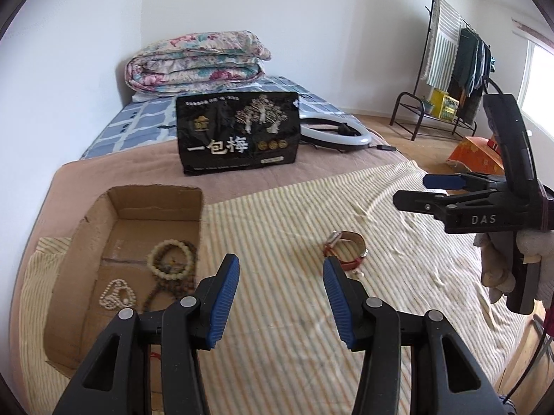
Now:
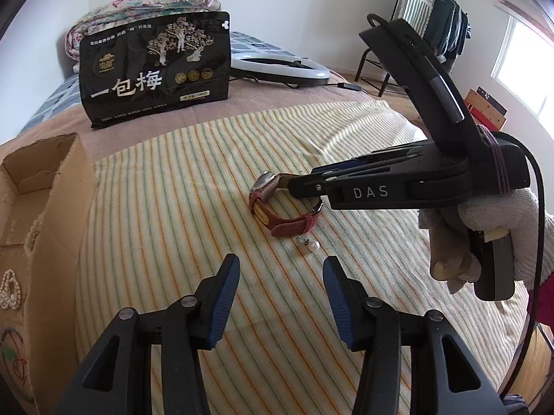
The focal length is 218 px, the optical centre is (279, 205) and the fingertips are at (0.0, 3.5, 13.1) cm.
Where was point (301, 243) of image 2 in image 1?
[353, 273]
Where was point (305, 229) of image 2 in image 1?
[355, 266]
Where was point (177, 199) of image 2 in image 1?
[276, 242]
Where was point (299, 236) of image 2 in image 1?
[352, 270]
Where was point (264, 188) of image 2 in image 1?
[333, 241]
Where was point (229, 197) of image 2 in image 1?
[309, 244]
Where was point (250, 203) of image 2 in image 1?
[324, 250]
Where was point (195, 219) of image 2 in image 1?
[291, 257]
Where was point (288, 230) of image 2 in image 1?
[347, 266]
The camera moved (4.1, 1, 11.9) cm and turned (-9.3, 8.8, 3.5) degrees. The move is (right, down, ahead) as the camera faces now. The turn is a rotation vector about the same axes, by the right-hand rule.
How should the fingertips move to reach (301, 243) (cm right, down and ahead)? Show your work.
Same point in image 1: (353, 273)
Lens distortion: too large to triangulate
Depth by eye ≈ 16.8 cm
Right of the camera = (x − centre x) × depth ÷ focal length = (301 − 279) × 16.8 ÷ 218 = 1.7 cm
Down from the camera = (y − centre y) × depth ÷ focal length = (243 − 205) × 16.8 ÷ 218 = 2.9 cm
Offset = (right, down, depth) − fingertips = (1.7, 2.9, 16.8) − (0.0, 3.5, 13.1) = (1.7, -0.6, 3.7) cm
Between the fingers? no
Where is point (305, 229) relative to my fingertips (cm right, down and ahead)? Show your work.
Same point in image 1: (355, 266)
Lens distortion: too large to triangulate
Depth by eye ≈ 16.4 cm
Right of the camera = (x − centre x) × depth ÷ focal length = (305 − 279) × 16.4 ÷ 218 = 2.0 cm
Down from the camera = (y − centre y) × depth ÷ focal length = (229 − 205) × 16.4 ÷ 218 = 1.8 cm
Offset = (right, down, depth) − fingertips = (2.0, 1.8, 16.4) − (0.0, 3.5, 13.1) = (2.0, -1.7, 3.3) cm
Between the fingers? no
